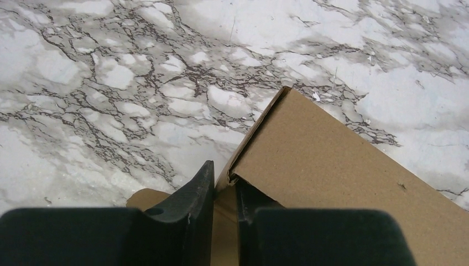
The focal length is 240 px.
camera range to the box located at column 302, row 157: 9.8 centimetres
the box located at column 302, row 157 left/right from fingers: Right 3.4 centimetres
